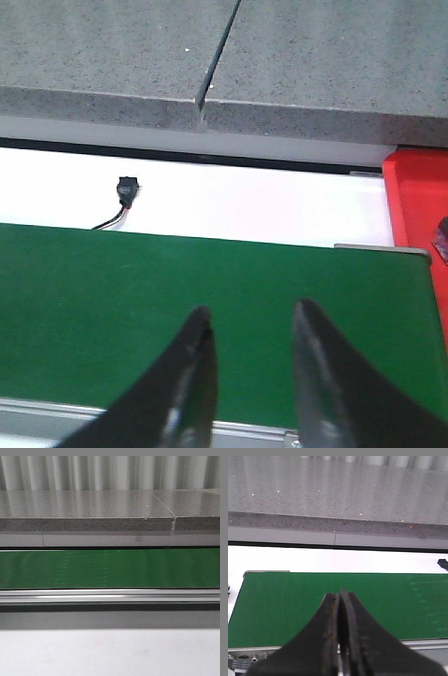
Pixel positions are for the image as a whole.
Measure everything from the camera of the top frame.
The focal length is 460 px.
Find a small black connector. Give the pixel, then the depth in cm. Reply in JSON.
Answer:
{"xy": [127, 187], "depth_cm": 52.5}

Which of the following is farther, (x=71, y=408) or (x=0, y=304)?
(x=0, y=304)

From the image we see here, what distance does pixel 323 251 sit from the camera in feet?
1.228

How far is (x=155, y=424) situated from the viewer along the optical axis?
6.8 centimetres

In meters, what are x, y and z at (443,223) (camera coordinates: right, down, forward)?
(0.212, 0.000, 0.437)

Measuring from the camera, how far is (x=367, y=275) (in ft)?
1.175

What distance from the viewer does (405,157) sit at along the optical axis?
0.505 metres

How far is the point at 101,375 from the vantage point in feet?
1.038

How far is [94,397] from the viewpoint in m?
0.307

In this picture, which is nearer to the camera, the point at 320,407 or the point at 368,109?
the point at 320,407

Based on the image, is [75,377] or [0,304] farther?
[0,304]

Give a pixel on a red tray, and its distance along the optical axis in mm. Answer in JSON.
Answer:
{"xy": [419, 196], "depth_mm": 509}

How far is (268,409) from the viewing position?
0.294 meters

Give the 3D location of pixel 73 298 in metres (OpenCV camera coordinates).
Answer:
(-0.114, 0.056, 0.359)

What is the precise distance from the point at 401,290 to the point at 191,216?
24.1 centimetres

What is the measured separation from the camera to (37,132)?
1.920ft

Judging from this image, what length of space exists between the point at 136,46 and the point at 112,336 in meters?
0.387

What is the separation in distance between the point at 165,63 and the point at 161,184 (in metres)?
0.144

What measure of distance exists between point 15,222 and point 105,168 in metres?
0.118
